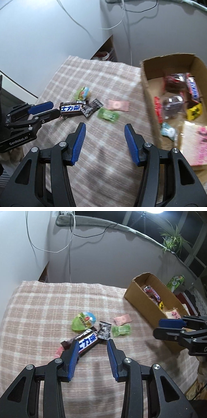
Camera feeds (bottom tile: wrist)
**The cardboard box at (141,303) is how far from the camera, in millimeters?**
238 millimeters

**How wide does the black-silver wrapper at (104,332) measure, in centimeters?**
2.3 centimeters

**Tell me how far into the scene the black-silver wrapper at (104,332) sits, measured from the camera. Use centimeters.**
19.6 centimeters

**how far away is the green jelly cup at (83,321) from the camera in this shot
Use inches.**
7.6 inches

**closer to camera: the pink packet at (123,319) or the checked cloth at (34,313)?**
the checked cloth

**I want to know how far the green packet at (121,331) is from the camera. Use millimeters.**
212 millimeters

